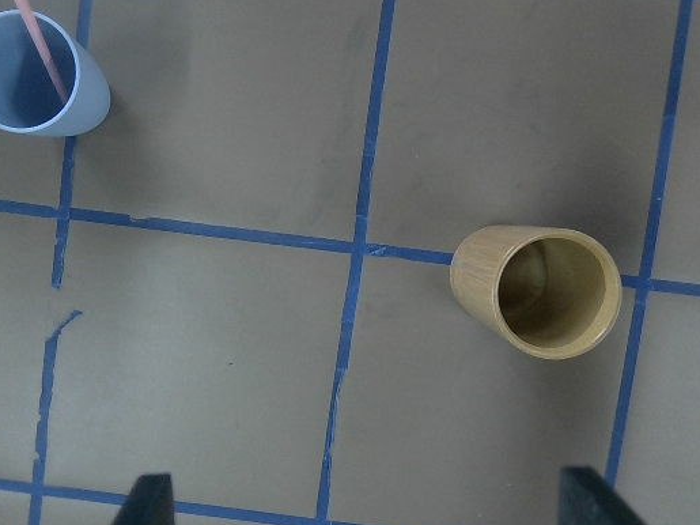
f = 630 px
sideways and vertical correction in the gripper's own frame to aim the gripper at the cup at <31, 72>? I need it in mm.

The gripper should go 230 millimetres to the left and 161 millimetres up.

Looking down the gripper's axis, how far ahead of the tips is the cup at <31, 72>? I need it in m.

It's 0.342 metres.

